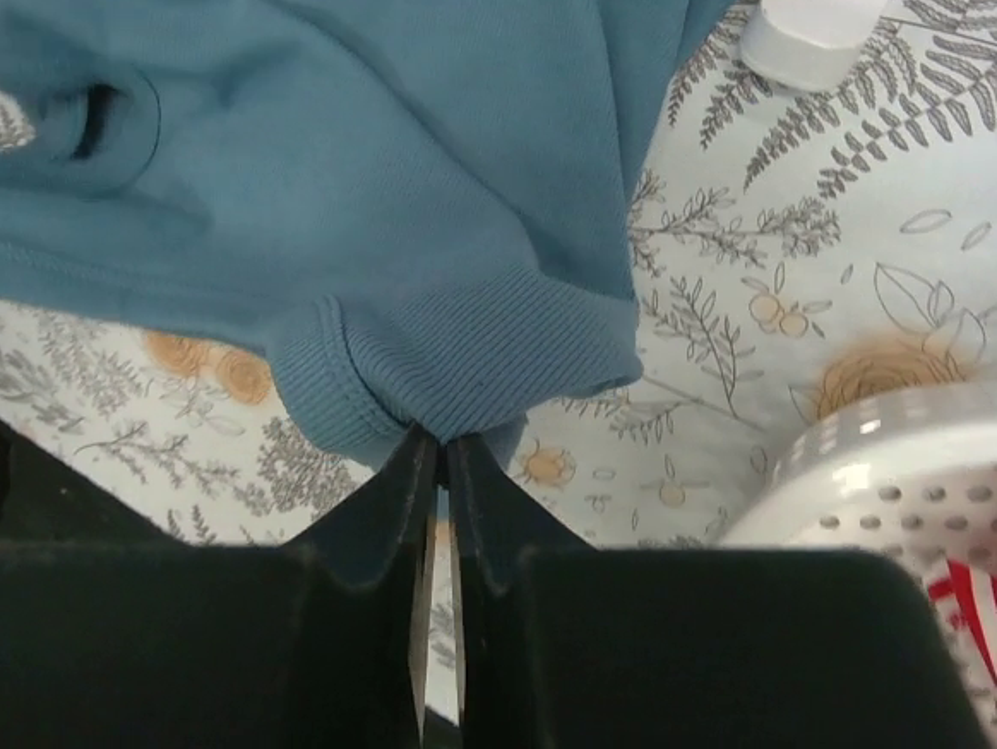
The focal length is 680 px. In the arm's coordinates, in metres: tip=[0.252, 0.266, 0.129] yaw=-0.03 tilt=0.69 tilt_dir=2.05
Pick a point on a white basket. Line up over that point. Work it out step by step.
White basket: at (891, 475)
Spot straight below the gripper: (558, 322)
Error right in the picture ≈ 0.090 m
Error up in the picture ≈ -0.003 m
Picture right, in the arm's axes = (cos(yaw), sin(yaw)) = (cos(-0.03), sin(-0.03)) = (1.000, -0.030)
Picture up, in the arm's axes = (-sin(yaw), cos(yaw)) = (0.030, 1.000)
Move = error right × picture right + error up × picture up = 0.090 × (1.000, -0.030) + (-0.003) × (0.030, 1.000) = (0.090, -0.006) m
Target = tip + move = (0.252, 0.266) + (0.090, -0.006) = (0.342, 0.260) m
Distance to move = √(0.090² + (-0.006)²) = 0.090 m
Already lined up (within 0.02 m)? 0.090 ≥ 0.02, so no
